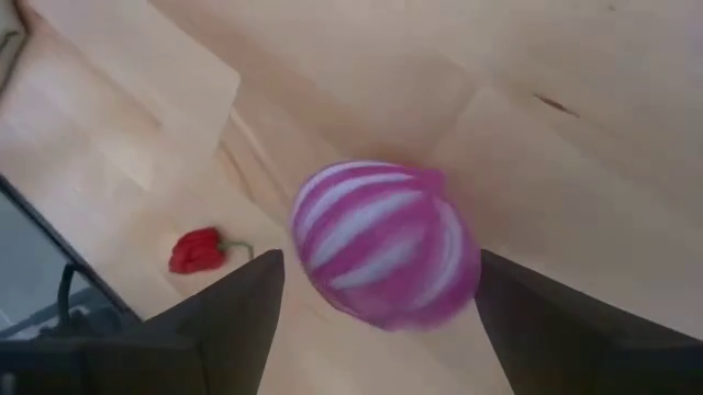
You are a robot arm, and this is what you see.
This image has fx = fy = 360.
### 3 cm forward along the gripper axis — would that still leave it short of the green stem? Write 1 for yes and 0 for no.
1

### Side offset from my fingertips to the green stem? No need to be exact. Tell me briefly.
For the green stem: 7 cm to the left.

